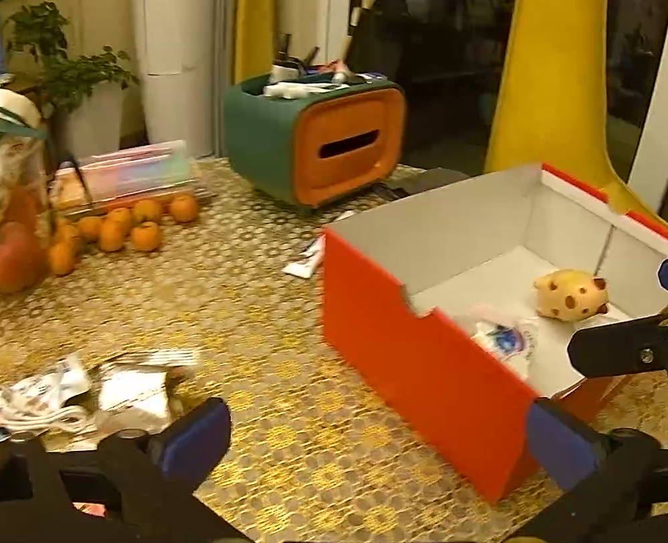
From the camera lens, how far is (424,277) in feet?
1.55

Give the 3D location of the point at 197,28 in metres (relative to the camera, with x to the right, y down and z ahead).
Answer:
(-0.478, -0.821, 1.510)

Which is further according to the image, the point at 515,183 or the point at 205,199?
the point at 205,199

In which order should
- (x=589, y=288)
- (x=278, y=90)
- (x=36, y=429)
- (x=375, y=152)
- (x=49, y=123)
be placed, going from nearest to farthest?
(x=36, y=429) → (x=589, y=288) → (x=278, y=90) → (x=375, y=152) → (x=49, y=123)

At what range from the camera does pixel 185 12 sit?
1460 millimetres

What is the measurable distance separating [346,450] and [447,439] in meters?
0.07

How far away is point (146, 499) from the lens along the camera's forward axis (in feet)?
0.24

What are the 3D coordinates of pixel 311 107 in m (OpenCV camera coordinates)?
(-0.026, -0.173, 0.506)

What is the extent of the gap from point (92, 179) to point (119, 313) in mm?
221

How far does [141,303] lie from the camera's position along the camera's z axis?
46.0cm

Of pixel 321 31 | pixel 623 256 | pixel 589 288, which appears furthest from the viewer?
pixel 321 31

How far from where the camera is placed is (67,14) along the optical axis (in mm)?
1395

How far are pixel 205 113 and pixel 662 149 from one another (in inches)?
57.23

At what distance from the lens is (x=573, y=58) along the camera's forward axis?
57.1cm

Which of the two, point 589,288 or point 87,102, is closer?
point 589,288

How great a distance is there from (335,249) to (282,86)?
0.27m

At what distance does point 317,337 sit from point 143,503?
0.36 meters

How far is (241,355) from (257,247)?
164mm

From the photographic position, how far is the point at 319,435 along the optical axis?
34.5cm

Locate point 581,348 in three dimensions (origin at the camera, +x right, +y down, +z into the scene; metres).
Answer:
(0.097, 0.030, 0.177)

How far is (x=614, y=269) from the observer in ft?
1.48

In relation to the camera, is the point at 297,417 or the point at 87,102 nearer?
the point at 297,417

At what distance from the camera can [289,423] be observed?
353 millimetres
